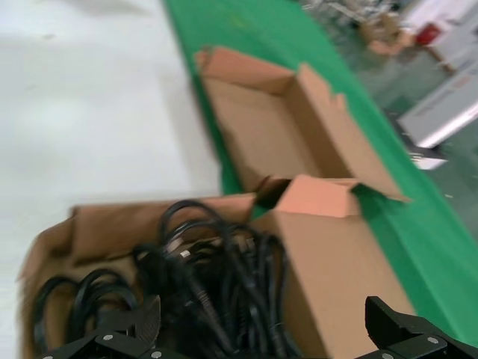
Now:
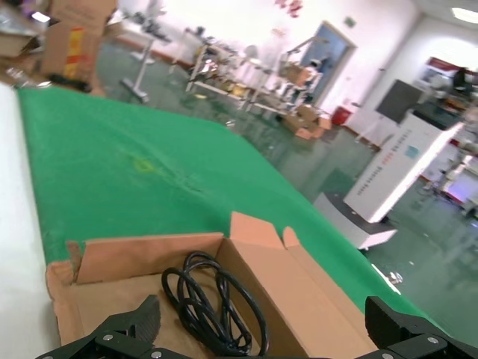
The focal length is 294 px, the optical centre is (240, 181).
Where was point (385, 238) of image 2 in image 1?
[430, 166]
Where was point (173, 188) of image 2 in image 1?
[259, 44]
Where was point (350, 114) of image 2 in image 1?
[440, 33]
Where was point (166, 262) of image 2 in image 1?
[256, 80]
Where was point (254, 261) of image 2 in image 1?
[314, 95]
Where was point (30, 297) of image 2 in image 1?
[183, 74]
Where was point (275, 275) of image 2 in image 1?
[326, 110]
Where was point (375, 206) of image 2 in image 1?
[430, 130]
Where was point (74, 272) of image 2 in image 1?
[207, 66]
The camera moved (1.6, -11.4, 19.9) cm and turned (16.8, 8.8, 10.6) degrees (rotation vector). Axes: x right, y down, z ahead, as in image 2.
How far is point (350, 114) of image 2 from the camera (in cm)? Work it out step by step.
Match in image 1: (440, 33)
Lens distortion: small
Without the rotation = (440, 33) rotated by (-16.8, -8.8, -10.6) degrees = (346, 112)
Disparity in x = 346 - 350 = -4 px, too small to triangulate
Depth: about 665.8 cm
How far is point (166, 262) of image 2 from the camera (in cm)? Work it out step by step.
Match in image 1: (256, 80)
Lens distortion: small
Without the rotation = (256, 80) rotated by (-16.8, -8.8, -10.6) degrees = (201, 172)
Disparity in y = 172 - 262 = -90 px
Pixels from centre = 172 - 181 = -9 px
Depth = (focal length * move down - pixels from centre * move ahead) / disparity = (294 * (-11.4) - (-9) * 19.9) / (-90) = (-3351.6 - (-179.1)) / (-90) = -3172.5 / (-90) = 35.2 cm
